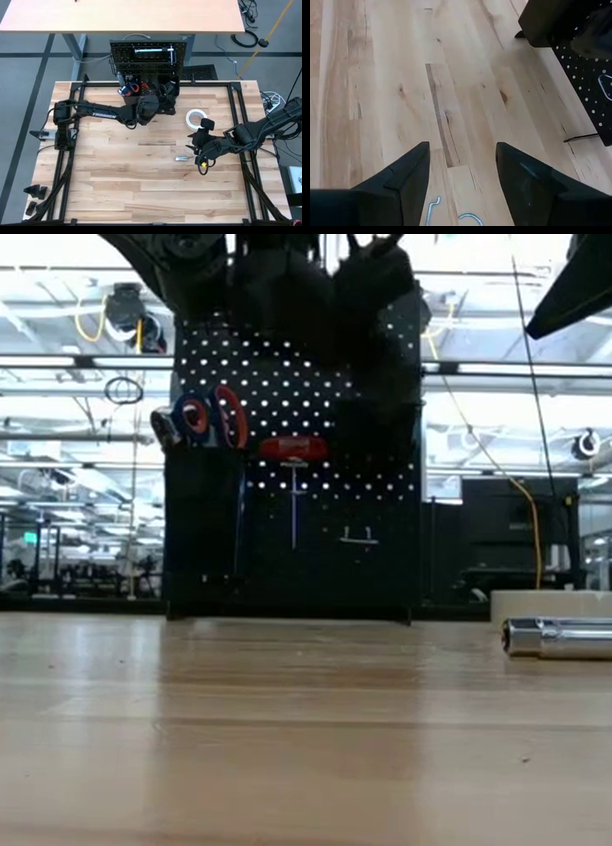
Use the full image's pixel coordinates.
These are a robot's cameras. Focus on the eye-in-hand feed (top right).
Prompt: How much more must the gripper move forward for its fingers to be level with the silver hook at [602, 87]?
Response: 242mm

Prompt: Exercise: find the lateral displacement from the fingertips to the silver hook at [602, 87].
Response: Right: 259mm

